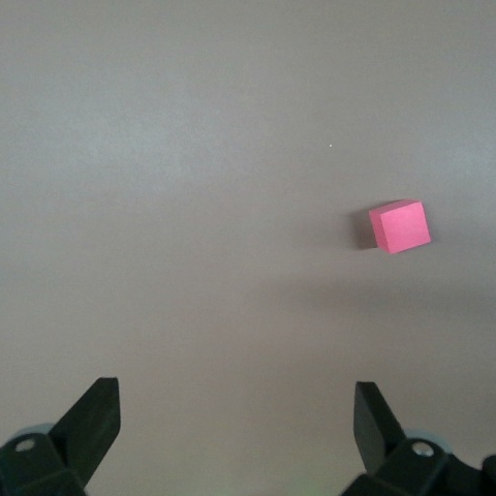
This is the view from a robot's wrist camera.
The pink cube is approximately 7.1 centimetres in width.
